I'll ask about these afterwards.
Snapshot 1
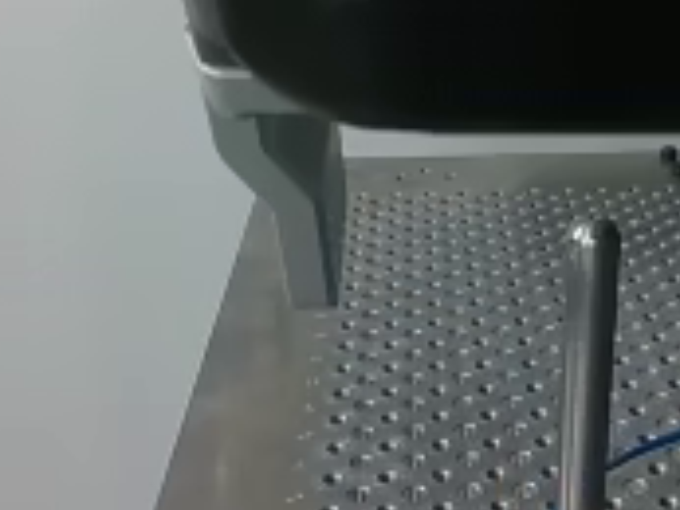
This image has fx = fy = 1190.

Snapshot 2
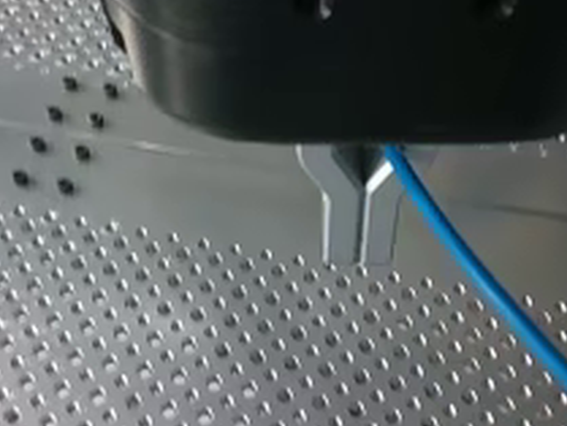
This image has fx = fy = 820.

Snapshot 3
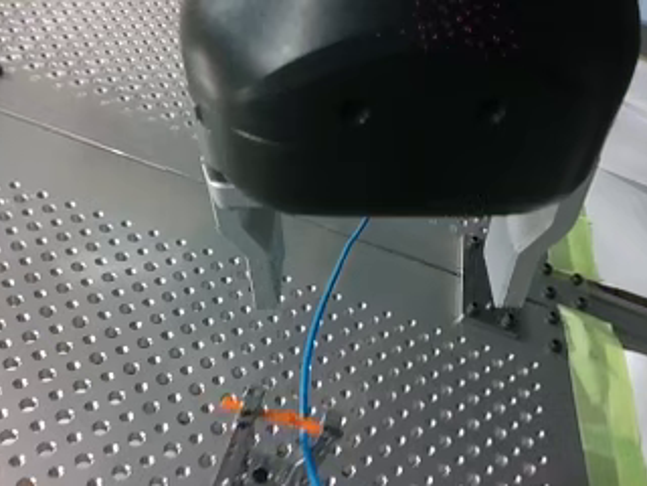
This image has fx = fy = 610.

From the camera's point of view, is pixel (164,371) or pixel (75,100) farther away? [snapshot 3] pixel (75,100)
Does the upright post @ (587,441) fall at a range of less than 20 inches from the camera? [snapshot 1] yes
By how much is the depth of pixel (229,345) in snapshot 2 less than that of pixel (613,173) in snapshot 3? 9.7 inches
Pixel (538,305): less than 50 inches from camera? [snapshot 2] yes
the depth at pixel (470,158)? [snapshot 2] 22.1 inches
